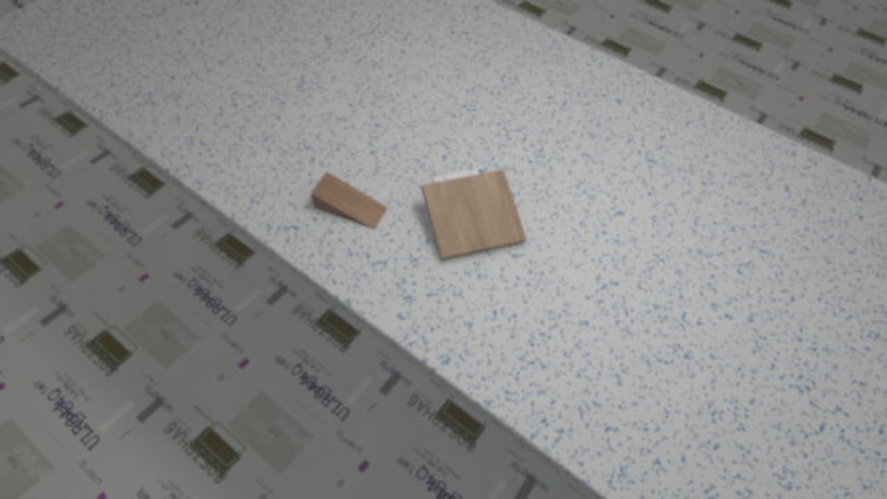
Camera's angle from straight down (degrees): 35°
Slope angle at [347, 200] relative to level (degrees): 19°
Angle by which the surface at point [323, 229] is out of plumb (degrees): 90°
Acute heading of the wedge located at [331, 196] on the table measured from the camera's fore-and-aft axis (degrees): 72°
